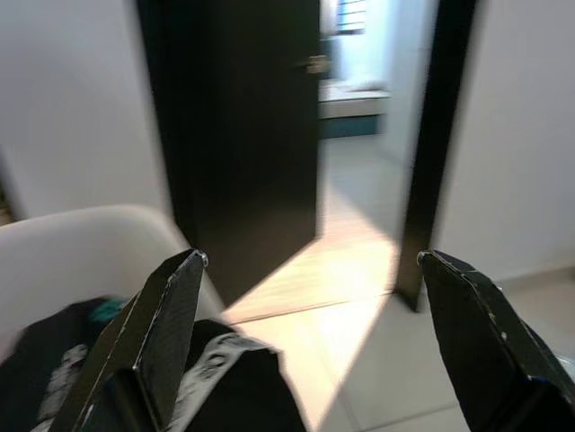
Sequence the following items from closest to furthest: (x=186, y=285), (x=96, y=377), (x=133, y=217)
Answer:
(x=96, y=377) → (x=186, y=285) → (x=133, y=217)

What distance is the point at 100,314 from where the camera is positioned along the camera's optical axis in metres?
0.368

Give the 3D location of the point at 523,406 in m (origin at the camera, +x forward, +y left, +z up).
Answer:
(0.066, -0.043, -0.035)

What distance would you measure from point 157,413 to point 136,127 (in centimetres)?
83.1

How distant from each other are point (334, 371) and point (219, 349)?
818 millimetres

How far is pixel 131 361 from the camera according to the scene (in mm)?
65

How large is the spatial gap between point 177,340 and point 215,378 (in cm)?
22.6

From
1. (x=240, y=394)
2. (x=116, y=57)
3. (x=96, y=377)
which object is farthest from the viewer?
(x=116, y=57)

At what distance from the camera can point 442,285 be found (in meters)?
0.096

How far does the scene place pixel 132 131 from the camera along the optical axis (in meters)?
0.807

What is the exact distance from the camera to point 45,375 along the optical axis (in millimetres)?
315

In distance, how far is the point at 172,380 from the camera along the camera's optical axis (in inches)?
3.15

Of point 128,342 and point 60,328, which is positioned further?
point 60,328

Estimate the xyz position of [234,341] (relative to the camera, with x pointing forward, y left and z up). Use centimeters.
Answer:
(32.6, 4.9, -11.3)

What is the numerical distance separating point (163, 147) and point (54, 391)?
2.056 ft

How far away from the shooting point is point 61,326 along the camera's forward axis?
1.170ft

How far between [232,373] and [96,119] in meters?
0.704

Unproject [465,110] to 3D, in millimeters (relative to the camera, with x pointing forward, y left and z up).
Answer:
(963, -473, 281)

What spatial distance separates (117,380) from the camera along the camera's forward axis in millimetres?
64

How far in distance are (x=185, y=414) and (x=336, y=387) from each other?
0.832 m

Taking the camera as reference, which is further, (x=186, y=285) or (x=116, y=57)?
(x=116, y=57)

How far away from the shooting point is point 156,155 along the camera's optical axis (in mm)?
838

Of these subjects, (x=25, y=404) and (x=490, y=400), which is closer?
(x=490, y=400)
